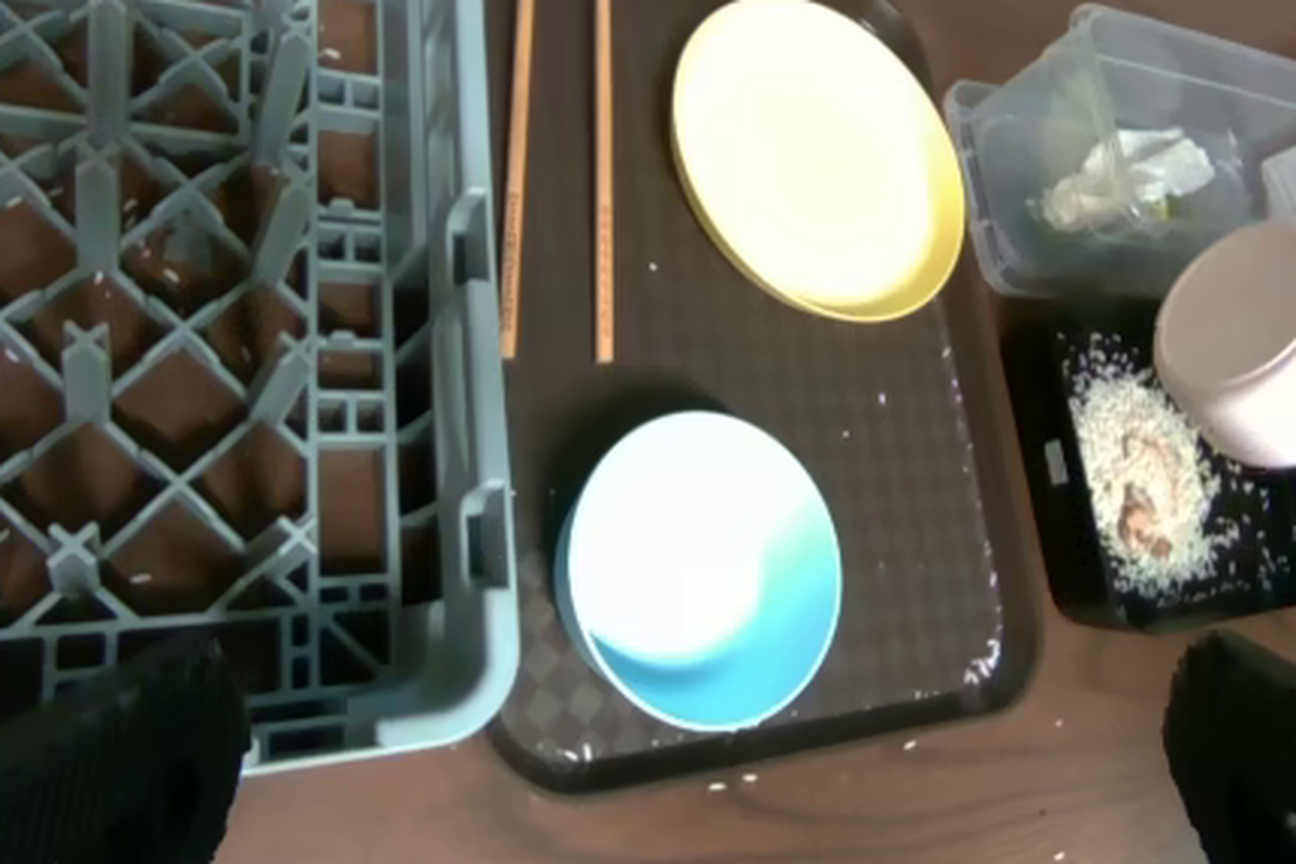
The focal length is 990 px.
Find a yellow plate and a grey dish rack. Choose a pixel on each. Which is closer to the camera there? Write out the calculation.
Yellow plate: pixel (811, 137), depth ≈ 52.8 cm
Grey dish rack: pixel (173, 237), depth ≈ 35.0 cm
Depths: 35.0 < 52.8
Closer to the camera: grey dish rack
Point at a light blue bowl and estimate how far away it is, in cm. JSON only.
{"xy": [696, 545], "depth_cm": 42.1}
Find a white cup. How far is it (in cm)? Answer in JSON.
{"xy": [1279, 379], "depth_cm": 40.7}
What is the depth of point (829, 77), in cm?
54.7
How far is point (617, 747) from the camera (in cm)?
38.3
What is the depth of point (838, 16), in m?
0.544
